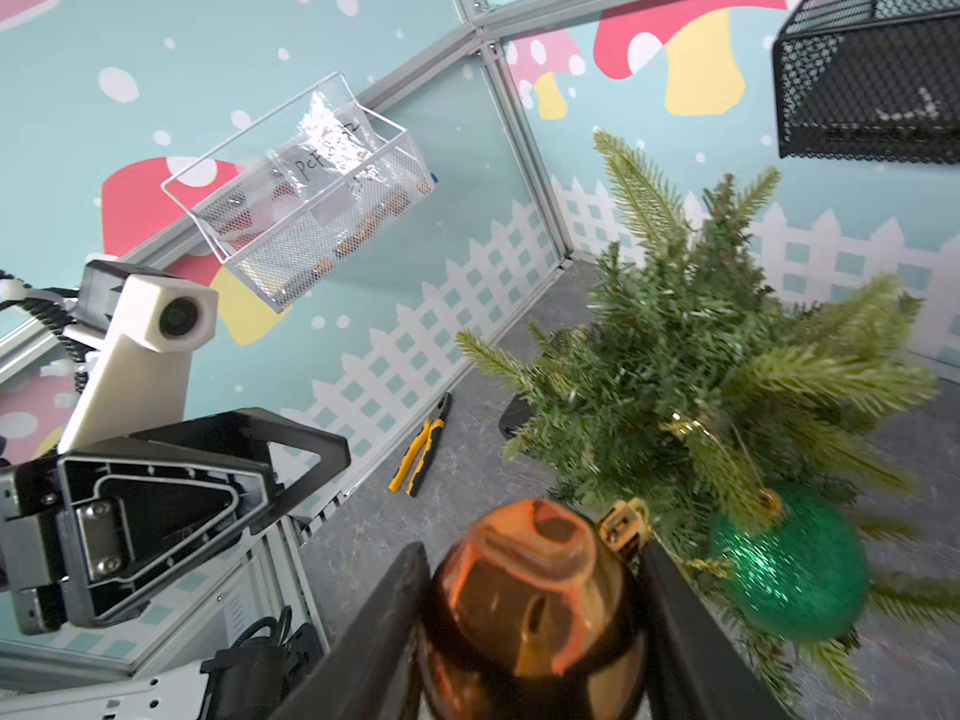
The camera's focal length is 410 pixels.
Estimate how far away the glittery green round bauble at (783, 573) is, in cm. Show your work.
Actual span ≈ 5.4 cm
Edges: (734, 598), (857, 536)
Span in pixels = √((857 − 734)² + (598 − 536)²) = 138 px
Distance = focal length × actual span / span in pixels = 410 × 5.4 / 138 = 16.0 cm
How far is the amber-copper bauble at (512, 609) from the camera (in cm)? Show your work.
Actual span ≈ 3.8 cm
Edges: (425, 609), (639, 609)
Span in pixels = 639 − 425 = 214 px
Distance = focal length × actual span / span in pixels = 410 × 3.8 / 214 = 7.3 cm
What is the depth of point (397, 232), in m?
0.69
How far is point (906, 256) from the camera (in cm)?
45.7
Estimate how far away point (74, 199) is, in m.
0.45
